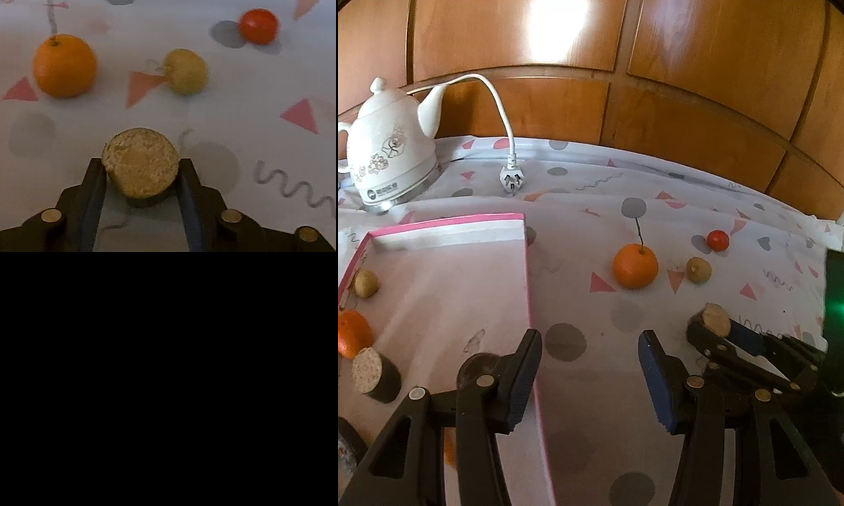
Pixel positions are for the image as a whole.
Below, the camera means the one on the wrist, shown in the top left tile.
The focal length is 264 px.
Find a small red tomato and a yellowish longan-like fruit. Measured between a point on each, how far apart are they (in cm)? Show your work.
Small red tomato: at (259, 26), depth ≈ 17.4 cm
Yellowish longan-like fruit: at (186, 71), depth ≈ 14.8 cm
Offset across the image ≈ 7.0 cm
Depth offset = 17.4 - 14.8 = 2.6 cm
Total distance = √(offset across the image² + depth offset²) = √(7.0² + 2.6²) = 7.5 cm
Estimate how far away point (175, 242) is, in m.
0.104
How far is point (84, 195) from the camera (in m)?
0.089
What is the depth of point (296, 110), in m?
0.144
